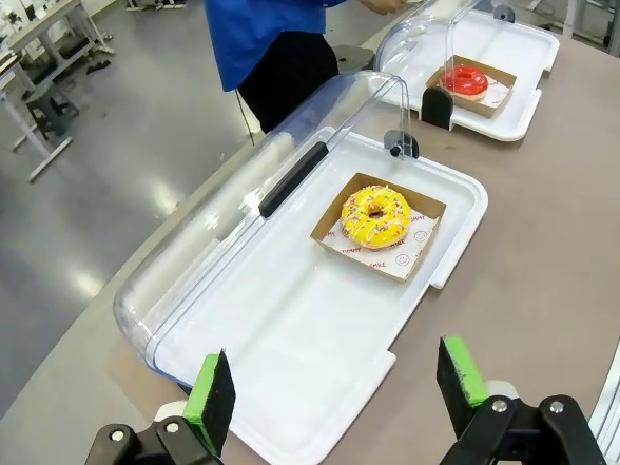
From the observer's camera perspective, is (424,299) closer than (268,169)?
No

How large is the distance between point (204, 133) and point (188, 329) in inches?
77.22

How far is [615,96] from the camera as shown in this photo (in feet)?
1.963

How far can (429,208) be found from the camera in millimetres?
508

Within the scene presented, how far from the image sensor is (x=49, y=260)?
191.6 cm

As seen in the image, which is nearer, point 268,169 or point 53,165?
point 268,169

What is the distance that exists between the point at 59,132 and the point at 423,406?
341.2 centimetres

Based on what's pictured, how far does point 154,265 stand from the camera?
33.8 centimetres

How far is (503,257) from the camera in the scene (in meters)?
0.468

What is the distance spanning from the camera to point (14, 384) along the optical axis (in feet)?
4.854

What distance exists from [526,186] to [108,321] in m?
1.716

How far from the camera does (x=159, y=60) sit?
301.5cm

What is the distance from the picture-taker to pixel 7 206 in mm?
2363

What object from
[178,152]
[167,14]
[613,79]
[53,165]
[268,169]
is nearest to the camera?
[268,169]

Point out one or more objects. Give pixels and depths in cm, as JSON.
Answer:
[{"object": "yellow donut", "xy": [376, 217], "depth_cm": 51.3}]

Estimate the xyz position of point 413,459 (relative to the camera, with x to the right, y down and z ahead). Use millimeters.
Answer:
(113, 250, 359)

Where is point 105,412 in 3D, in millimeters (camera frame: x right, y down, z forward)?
(-861, 750, 1316)

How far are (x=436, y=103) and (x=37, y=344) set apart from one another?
2103mm
